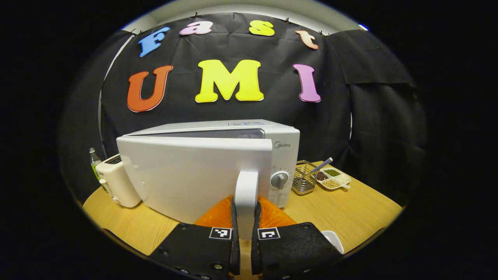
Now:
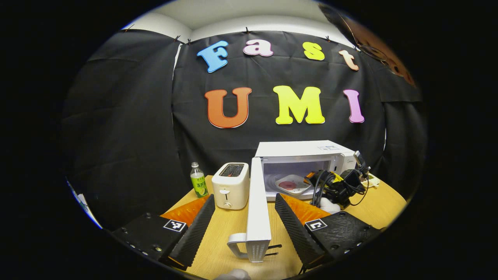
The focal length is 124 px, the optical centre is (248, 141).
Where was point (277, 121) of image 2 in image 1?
[197, 99]
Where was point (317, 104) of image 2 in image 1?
[254, 77]
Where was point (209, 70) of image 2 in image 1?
[141, 55]
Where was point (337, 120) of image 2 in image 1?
[282, 98]
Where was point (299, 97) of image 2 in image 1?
[230, 70]
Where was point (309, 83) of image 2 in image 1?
[247, 57]
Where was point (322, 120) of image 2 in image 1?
[259, 97]
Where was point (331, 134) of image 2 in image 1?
[274, 114]
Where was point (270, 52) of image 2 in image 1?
[208, 30]
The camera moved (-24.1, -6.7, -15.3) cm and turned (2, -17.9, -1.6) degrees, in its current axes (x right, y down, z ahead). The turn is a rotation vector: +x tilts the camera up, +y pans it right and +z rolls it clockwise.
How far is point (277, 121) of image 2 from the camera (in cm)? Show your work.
Same point in image 1: (197, 99)
Lens distortion: too large to triangulate
Estimated depth ≈ 72.5 cm
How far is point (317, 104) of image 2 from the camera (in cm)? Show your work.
Same point in image 1: (254, 77)
Lens distortion: too large to triangulate
Estimated depth ≈ 68.7 cm
